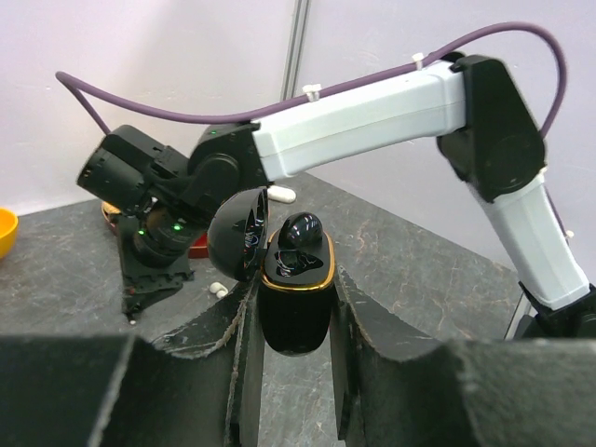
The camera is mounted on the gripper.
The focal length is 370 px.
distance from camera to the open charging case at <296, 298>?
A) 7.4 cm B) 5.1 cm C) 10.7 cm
C
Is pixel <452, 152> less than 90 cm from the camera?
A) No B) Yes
B
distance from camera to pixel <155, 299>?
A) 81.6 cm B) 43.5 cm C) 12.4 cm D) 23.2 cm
B
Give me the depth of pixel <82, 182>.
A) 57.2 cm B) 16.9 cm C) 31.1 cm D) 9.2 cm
C
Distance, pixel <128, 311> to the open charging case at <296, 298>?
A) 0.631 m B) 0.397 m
B
